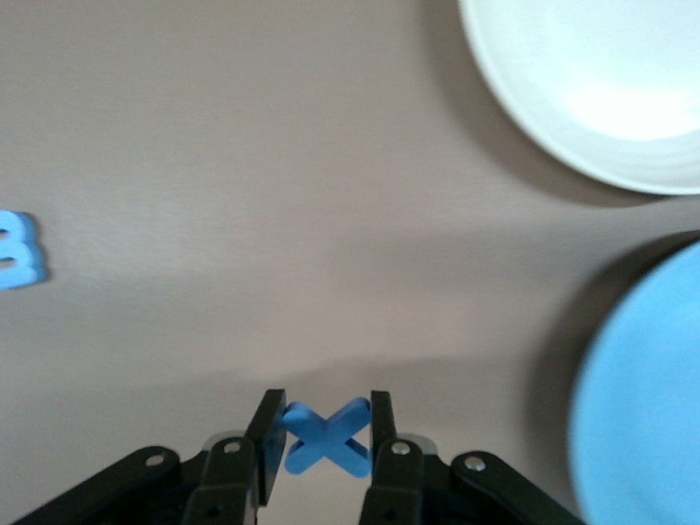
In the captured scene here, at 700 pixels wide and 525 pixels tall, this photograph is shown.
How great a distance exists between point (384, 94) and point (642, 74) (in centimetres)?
12.1

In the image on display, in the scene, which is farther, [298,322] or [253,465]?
[298,322]

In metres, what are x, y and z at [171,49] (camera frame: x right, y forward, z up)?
(-0.087, 0.200, 0.104)

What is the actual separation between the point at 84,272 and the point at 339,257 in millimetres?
125

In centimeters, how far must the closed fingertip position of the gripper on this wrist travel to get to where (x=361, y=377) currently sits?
4.7

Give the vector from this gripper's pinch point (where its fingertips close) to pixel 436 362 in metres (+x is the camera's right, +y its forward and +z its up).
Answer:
(0.051, 0.045, 0.015)

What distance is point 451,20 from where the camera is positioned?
0.658 feet

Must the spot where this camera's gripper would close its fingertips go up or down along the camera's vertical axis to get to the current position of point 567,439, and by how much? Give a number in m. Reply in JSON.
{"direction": "down", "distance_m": 0.024}

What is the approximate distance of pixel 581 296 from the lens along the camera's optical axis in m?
0.21

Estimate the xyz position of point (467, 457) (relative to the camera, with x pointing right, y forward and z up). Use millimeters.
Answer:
(30, 111, -50)

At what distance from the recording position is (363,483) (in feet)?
0.69

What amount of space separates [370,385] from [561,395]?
0.314ft

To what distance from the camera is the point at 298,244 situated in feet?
0.67

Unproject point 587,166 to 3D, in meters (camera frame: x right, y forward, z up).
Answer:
(0.103, 0.185, 0.044)

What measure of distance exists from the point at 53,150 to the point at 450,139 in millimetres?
191

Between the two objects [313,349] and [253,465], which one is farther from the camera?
[313,349]

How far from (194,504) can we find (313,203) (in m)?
0.14

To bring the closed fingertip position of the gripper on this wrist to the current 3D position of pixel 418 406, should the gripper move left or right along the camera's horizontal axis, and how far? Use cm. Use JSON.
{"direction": "right", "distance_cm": 4.2}

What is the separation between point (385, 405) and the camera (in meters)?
0.15

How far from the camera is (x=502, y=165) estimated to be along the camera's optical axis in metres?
0.20

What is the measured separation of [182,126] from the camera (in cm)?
20.2

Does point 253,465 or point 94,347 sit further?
point 94,347

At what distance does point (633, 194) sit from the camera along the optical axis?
0.20 meters

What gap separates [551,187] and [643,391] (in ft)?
0.35

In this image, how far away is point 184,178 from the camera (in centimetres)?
20.3
